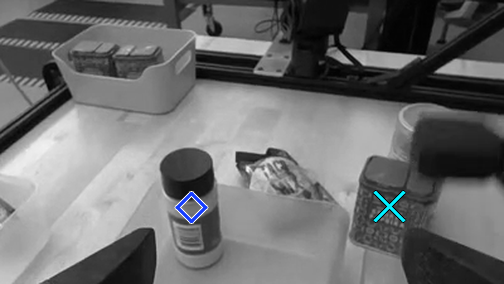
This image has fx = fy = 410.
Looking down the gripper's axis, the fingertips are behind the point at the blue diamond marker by 8.6 inches.
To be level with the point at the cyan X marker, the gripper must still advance 9.4 inches.
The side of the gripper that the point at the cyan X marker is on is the right.
